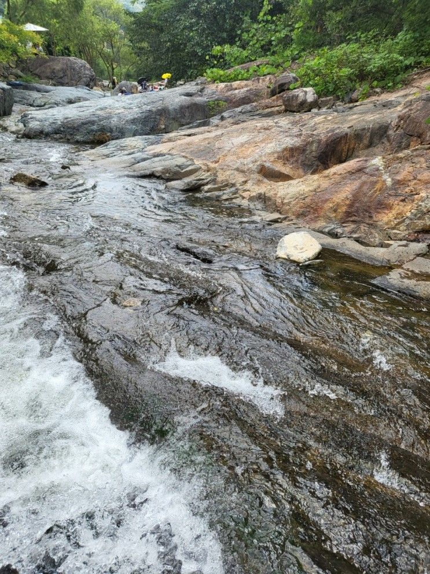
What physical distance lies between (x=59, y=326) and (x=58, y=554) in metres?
2.27

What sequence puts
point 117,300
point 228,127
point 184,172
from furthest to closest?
point 228,127 > point 184,172 > point 117,300

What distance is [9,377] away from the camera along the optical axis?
3.12 metres

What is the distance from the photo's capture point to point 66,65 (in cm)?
3188

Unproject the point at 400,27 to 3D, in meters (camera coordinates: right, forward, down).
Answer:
(6.23, 11.34, -8.69)

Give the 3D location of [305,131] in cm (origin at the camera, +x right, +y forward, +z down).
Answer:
(232, 869, -398)

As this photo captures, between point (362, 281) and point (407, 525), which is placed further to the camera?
point (362, 281)

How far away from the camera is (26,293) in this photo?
4.31 metres

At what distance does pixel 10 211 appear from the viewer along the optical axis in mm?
6887

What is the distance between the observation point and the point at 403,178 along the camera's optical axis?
6055 millimetres

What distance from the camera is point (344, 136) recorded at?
7676 mm

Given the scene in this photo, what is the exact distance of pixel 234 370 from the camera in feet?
10.7

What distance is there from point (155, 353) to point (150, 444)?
3.33 ft

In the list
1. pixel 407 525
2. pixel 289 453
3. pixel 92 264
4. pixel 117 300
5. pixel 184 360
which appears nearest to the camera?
pixel 407 525

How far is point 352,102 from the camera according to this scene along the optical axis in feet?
32.7

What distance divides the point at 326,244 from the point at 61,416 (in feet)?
15.8

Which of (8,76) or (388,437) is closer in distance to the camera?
(388,437)

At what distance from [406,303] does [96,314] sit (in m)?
3.75

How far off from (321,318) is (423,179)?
375 centimetres

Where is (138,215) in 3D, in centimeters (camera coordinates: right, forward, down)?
(-166, 735, -156)

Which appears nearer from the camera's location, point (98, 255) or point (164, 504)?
point (164, 504)

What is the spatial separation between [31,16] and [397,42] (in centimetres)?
3606

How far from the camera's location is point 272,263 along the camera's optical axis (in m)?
5.30
